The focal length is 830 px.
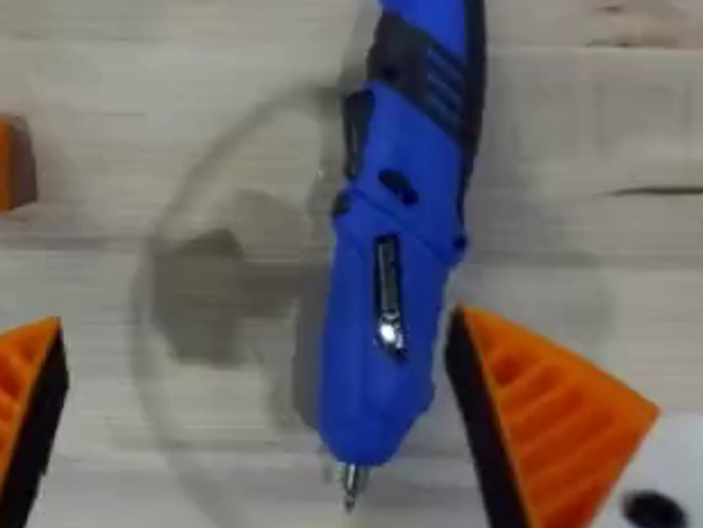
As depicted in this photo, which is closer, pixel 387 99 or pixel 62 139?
pixel 387 99

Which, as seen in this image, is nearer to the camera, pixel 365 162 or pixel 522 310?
pixel 365 162

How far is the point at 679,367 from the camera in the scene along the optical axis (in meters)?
0.384

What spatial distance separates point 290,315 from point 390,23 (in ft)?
0.421

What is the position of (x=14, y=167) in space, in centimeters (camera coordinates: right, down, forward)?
(-14.7, -4.3, 35.0)

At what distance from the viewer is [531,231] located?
1.221ft

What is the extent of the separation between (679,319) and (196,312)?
20.9 cm

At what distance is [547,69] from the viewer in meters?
0.365

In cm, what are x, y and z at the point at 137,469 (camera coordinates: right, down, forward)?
(-9.8, 9.5, 37.0)

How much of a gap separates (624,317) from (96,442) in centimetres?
24.1

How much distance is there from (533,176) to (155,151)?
0.162 metres

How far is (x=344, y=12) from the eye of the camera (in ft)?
1.165

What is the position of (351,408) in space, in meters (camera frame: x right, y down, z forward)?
(0.000, 0.057, 0.331)

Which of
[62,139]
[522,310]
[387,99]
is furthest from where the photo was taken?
[522,310]

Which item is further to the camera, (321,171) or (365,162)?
(321,171)

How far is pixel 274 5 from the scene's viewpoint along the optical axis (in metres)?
0.352

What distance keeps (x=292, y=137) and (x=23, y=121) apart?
0.117 m

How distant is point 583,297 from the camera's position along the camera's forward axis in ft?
1.238

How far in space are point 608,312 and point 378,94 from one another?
0.466ft

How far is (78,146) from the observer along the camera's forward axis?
35.2cm

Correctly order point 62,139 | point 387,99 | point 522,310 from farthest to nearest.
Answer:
point 522,310, point 62,139, point 387,99

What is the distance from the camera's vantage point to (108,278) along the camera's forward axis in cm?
35.9

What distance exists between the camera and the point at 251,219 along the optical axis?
1.186 ft
